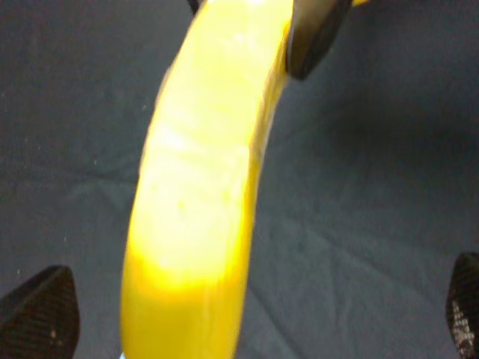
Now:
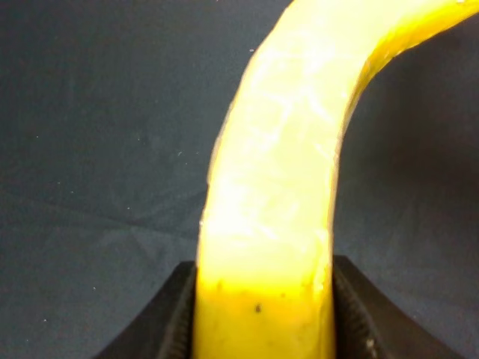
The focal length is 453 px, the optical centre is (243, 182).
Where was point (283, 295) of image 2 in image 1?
moved
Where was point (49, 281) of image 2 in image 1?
[21, 233]
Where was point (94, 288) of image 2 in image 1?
[65, 238]
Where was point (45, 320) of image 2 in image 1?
[18, 272]
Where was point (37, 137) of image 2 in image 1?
[2, 95]
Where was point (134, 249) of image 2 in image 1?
[102, 201]
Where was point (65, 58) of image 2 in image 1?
[27, 16]
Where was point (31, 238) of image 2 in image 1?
[1, 194]
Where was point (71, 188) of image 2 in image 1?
[38, 144]
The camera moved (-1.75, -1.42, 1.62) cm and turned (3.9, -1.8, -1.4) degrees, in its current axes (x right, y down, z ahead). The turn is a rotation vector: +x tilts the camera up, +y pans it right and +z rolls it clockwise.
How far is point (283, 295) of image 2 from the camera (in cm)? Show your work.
Match in image 1: it moved, so can't triangulate
Estimated depth ≈ 8.8 cm
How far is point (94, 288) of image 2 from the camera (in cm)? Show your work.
Match in image 1: (65, 238)
Lens distortion: small
Corrected for the turn = (65, 238) rotated by (-3.9, 1.8, 1.4) degrees = (78, 265)
Shift in y = 265 − 288 = -23 px
Pixels from centre = 265 − 182 = 83 px
Depth = (focal length × move down − pixels from centre × move ahead) / shift = (453 × (-1.42) − 83 × 1.62) / (-23) = (-643.26 − 134.46) / (-23) = -777.72 / (-23) = 33.8 cm
